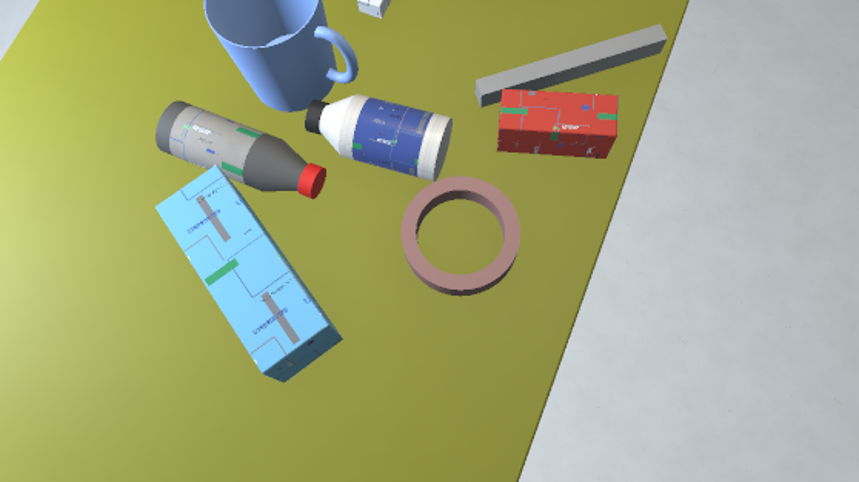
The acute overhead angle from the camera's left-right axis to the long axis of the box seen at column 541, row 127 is 6°.
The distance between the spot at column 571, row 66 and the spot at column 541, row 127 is 8 cm.
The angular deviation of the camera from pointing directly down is 17°.
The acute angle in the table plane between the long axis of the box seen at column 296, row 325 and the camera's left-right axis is 53°.
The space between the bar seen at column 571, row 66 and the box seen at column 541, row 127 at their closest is 1 cm.
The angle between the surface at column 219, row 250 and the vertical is 90°.
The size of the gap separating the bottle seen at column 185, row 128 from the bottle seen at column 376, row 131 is 2 cm.
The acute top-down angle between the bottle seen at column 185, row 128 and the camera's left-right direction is 23°.
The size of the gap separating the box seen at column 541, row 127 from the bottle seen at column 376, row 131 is 4 cm.
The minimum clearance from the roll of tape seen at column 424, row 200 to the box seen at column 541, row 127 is 4 cm.
